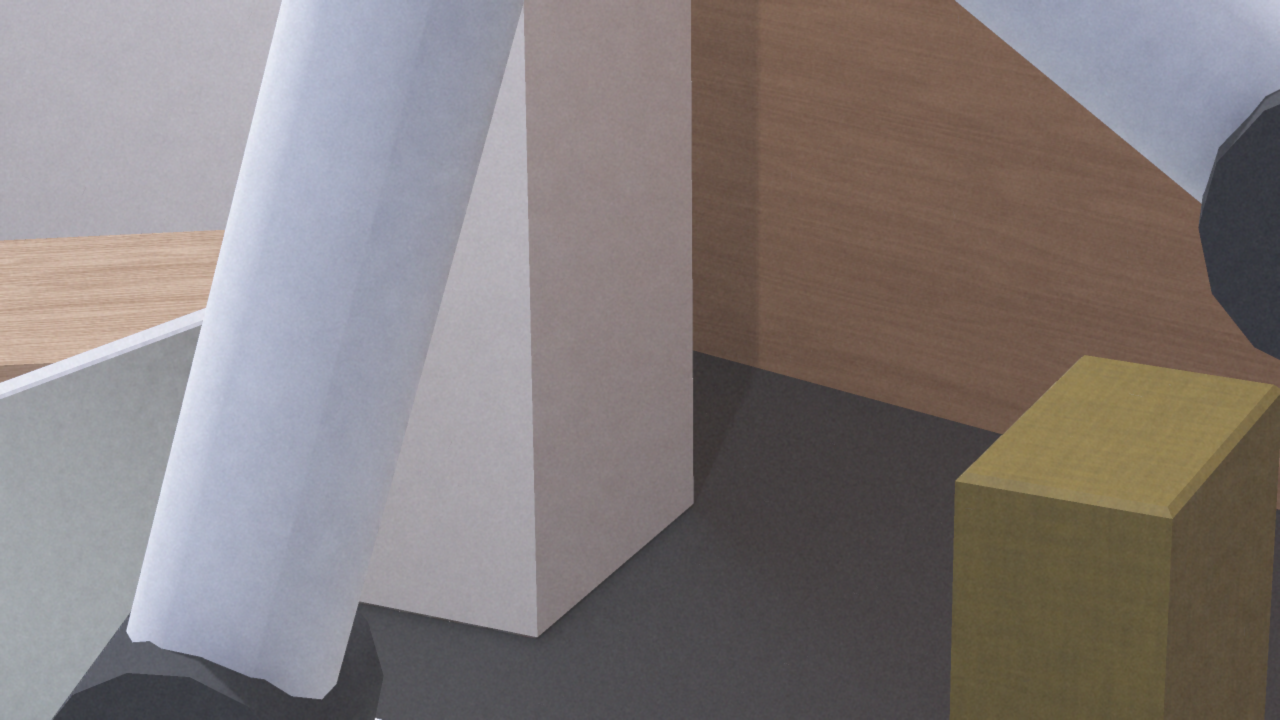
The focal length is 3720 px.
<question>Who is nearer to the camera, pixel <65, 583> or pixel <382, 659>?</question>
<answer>Closer: pixel <65, 583></answer>
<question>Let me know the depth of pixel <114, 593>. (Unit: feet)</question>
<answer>About 4.2 ft.</answer>
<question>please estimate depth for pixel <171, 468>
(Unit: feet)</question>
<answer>That's 3.5 ft.</answer>
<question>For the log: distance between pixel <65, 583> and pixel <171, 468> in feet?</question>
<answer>It comes to 0.6 ft.</answer>
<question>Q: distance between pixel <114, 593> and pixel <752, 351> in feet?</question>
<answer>The distance is about 8.8 ft.</answer>
